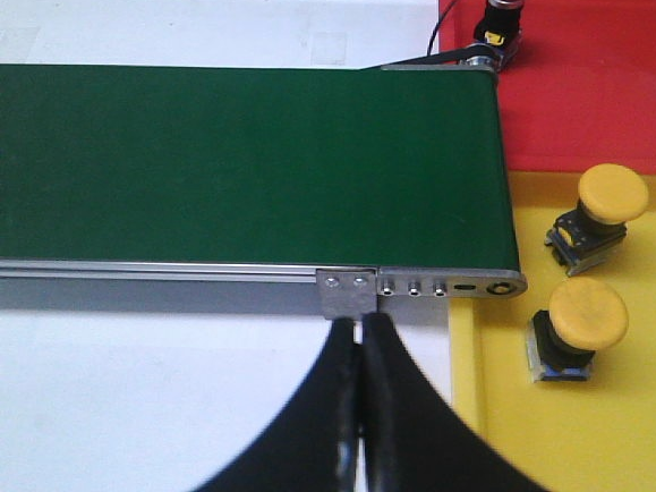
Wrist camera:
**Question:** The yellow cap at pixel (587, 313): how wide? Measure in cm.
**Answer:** 3.7

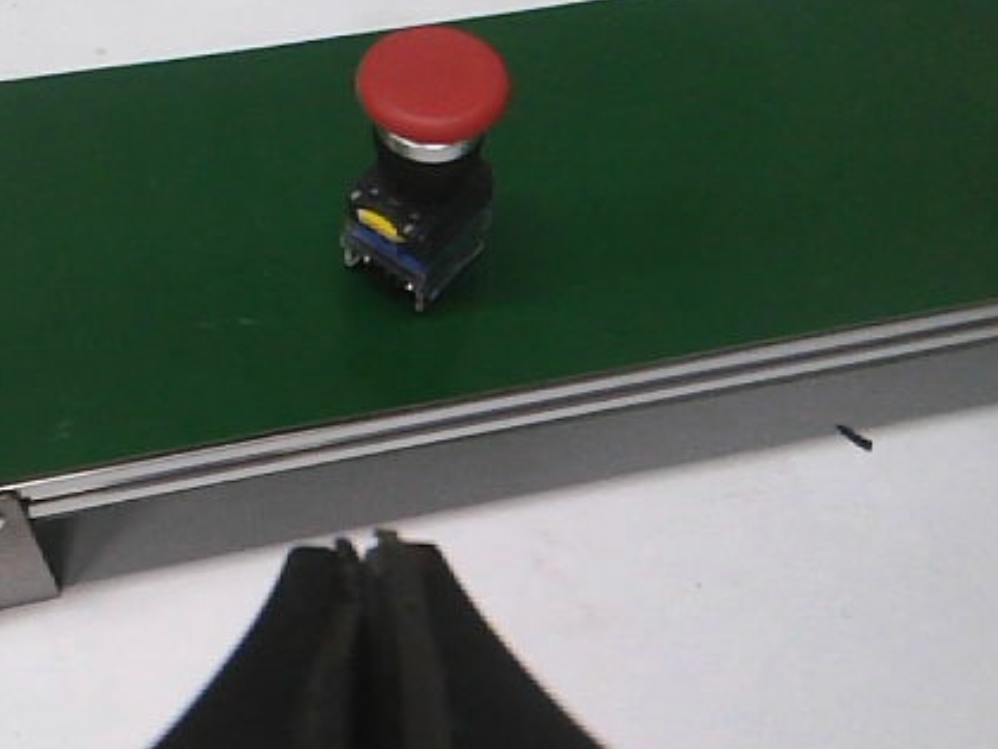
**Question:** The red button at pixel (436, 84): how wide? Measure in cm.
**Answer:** 3.7

